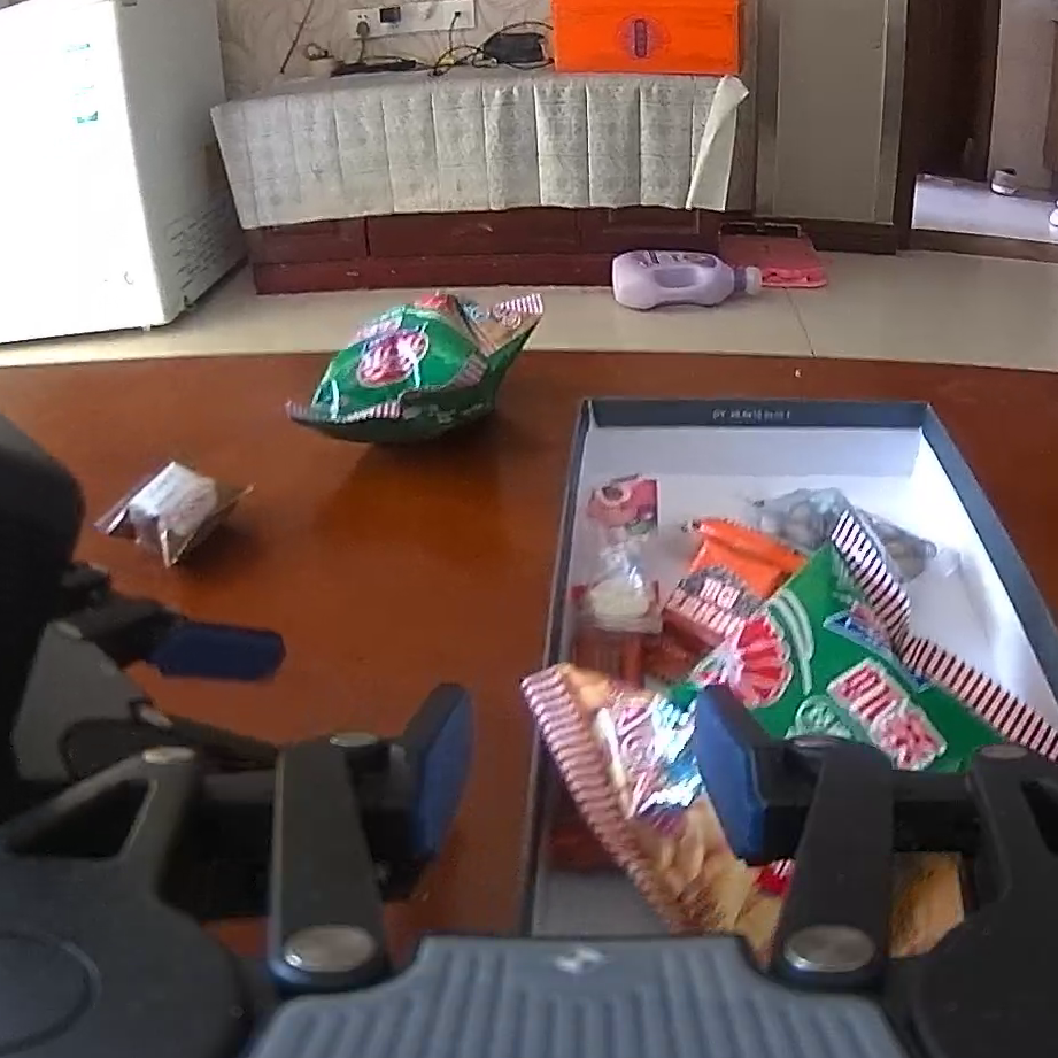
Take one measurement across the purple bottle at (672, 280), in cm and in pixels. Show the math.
Physical size ~ 30.1 cm
Opposite edges: (611, 280), (747, 280)
Apparent size = 747 - 611 = 136 px
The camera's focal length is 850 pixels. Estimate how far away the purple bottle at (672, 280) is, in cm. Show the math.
Depth = focal length * physical size / apparent size = 850 * 30.1 / 136 = 188.1 cm
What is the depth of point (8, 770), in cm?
11.6
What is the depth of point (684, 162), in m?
1.74
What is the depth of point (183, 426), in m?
0.48
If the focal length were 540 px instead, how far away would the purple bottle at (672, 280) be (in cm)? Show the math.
Depth = focal length * physical size / apparent size = 540 * 30.1 / 136 = 119.5 cm
